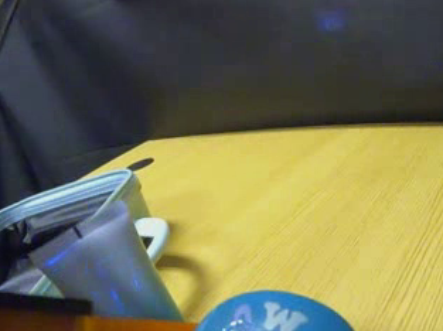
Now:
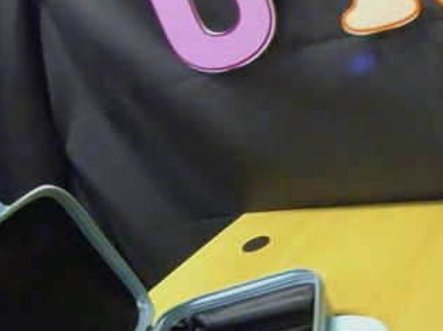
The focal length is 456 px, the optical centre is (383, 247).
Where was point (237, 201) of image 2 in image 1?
[140, 128]
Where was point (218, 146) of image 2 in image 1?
[120, 70]
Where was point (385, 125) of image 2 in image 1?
[270, 41]
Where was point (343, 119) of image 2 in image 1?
[230, 37]
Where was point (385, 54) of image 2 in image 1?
out of view
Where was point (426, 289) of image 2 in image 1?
[260, 208]
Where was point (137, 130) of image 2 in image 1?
[56, 59]
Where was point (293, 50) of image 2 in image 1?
out of view
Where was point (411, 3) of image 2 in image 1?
out of view
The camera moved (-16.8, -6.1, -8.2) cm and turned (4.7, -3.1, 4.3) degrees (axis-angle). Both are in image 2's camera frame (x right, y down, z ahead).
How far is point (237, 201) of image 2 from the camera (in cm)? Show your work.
In image 1: (140, 128)
Lens distortion: too large to triangulate
Estimated depth ≈ 95.1 cm
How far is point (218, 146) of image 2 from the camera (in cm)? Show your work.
In image 1: (120, 70)
Lens distortion: too large to triangulate
Estimated depth ≈ 86.8 cm
